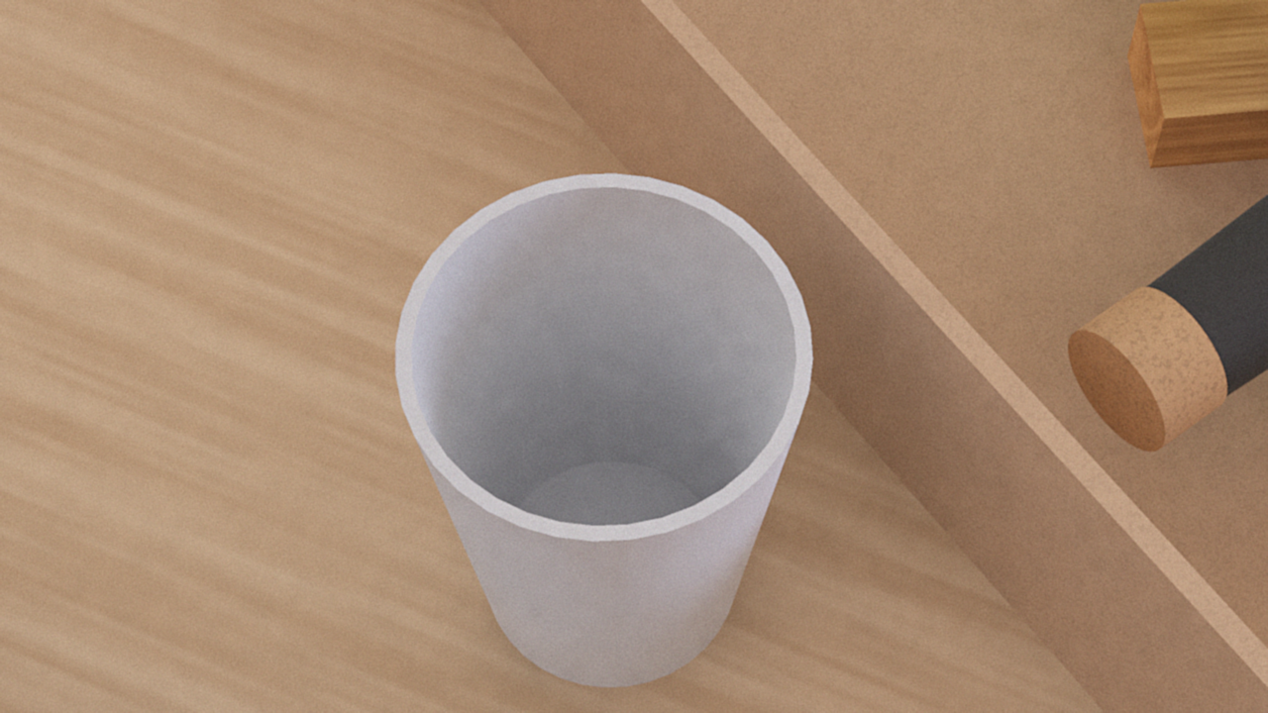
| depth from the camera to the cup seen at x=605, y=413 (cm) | 62 |
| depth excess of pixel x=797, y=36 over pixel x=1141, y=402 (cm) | 10 |
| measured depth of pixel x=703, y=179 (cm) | 64 |
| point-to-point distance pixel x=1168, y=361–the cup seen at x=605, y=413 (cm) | 12 |
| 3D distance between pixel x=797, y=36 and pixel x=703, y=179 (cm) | 7 |
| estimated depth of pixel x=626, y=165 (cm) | 68 |
